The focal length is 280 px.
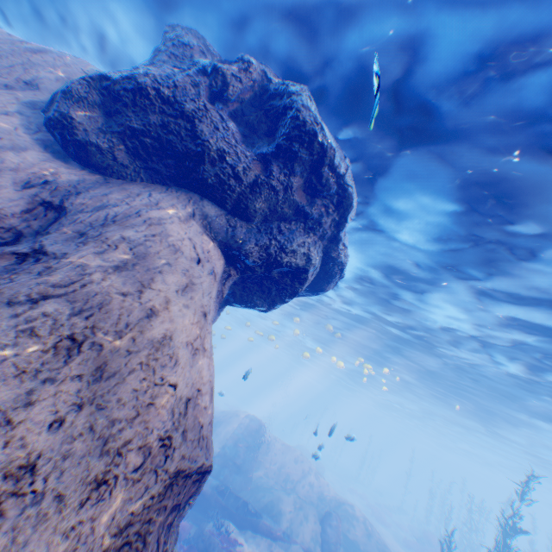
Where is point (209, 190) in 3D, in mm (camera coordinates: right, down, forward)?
(-1310, -1682, 5410)

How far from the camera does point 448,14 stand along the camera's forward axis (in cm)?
454

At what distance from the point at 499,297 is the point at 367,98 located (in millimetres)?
8330

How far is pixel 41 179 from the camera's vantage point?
15.0ft

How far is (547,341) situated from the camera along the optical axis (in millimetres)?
10594

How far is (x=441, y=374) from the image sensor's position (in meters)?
19.9

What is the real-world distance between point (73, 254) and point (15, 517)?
260 cm

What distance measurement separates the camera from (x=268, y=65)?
265 inches

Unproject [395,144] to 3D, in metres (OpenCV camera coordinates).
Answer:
(2.98, -3.28, 6.88)

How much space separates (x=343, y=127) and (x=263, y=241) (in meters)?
3.98

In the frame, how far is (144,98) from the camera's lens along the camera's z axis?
4922mm

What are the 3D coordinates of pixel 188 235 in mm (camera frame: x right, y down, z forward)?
(-1554, -712, 4898)

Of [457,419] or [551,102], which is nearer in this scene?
[551,102]

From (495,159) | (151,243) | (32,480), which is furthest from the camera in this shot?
(495,159)

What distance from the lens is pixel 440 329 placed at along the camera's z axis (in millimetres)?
14094

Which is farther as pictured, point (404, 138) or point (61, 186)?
point (404, 138)

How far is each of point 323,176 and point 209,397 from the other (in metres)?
4.71

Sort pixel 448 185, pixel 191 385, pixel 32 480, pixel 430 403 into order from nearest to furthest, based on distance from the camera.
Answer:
pixel 32 480 → pixel 191 385 → pixel 448 185 → pixel 430 403

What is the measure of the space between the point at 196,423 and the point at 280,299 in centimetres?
355

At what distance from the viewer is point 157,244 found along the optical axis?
4242 mm

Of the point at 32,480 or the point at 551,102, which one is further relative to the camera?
the point at 551,102

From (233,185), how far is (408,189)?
5.24 m

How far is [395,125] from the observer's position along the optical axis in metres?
6.49
